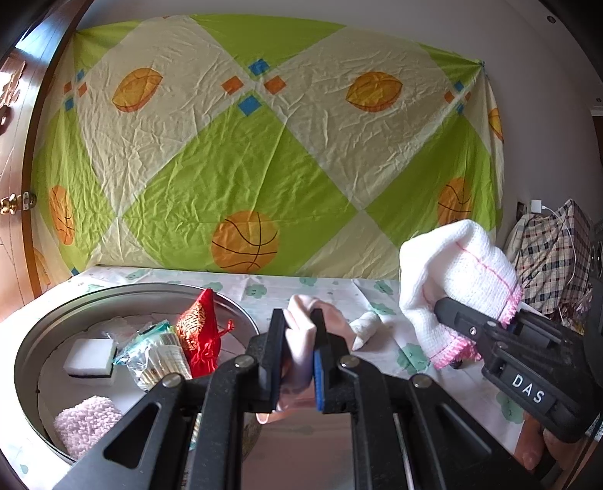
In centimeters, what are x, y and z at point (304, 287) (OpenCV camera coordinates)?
(0.7, 8.9, 48.9)

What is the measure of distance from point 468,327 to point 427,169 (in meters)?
0.507

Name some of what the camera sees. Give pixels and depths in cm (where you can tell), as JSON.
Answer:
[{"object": "pale pink cloth", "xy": [304, 340], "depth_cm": 8.9}, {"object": "round metal tin", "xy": [31, 352]}, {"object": "pink fluffy cloth", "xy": [87, 423]}, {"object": "red pouch", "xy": [200, 329], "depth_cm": 21.3}, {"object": "white sponge", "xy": [90, 357]}, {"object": "plastic packet", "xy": [154, 355], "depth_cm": 14.7}]

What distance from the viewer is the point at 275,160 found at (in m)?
0.450

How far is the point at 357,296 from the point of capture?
0.458 metres

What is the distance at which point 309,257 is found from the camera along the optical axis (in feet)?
1.746

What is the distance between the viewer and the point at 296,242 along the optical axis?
509 mm

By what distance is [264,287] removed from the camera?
475 millimetres

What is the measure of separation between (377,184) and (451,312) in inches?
16.13

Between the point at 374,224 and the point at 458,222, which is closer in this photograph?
the point at 458,222

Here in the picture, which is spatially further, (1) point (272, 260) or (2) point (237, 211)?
(1) point (272, 260)

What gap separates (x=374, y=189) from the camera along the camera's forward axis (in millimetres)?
494

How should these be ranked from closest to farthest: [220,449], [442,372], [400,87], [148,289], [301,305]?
[220,449], [301,305], [442,372], [148,289], [400,87]

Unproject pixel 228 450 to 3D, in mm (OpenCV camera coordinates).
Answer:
(-17, 48, 37)

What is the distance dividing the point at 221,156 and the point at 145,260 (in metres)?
0.302

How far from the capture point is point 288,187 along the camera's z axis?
1.529 ft

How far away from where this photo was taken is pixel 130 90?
1.161ft

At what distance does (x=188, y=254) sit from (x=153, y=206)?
0.135 metres
